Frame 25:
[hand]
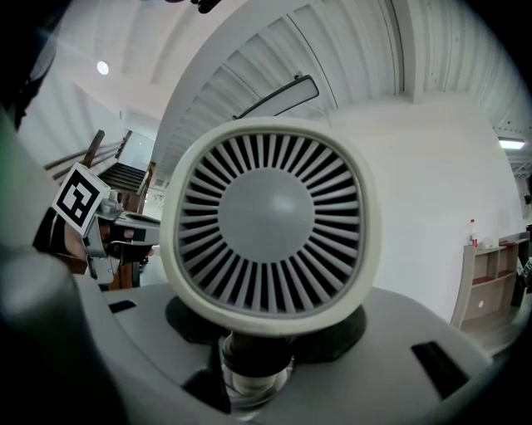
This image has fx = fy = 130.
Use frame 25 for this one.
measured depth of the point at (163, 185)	3.071 metres
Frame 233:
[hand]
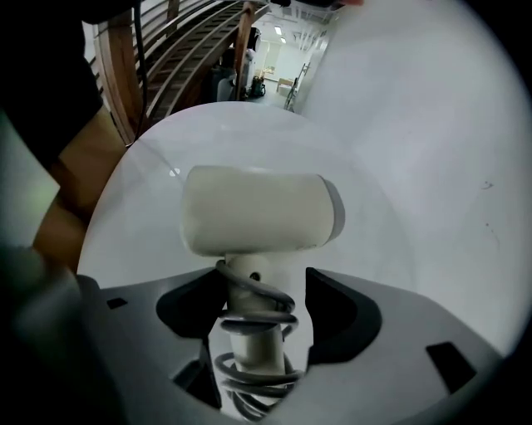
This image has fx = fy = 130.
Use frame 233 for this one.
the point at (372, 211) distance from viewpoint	0.273 metres
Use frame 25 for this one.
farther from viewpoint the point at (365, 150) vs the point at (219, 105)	the point at (219, 105)
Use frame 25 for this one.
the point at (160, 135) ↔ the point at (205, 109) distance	1.014 metres
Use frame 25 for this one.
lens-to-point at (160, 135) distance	1.470 metres
